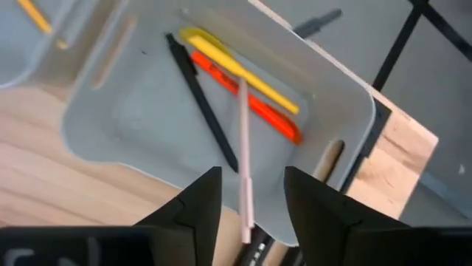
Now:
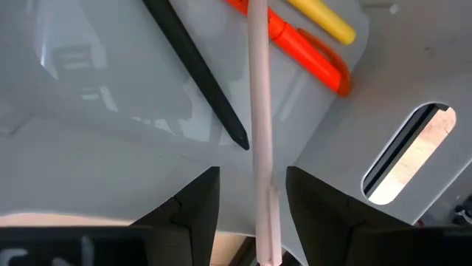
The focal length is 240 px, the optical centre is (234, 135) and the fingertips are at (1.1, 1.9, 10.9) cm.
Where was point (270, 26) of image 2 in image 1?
[250, 101]
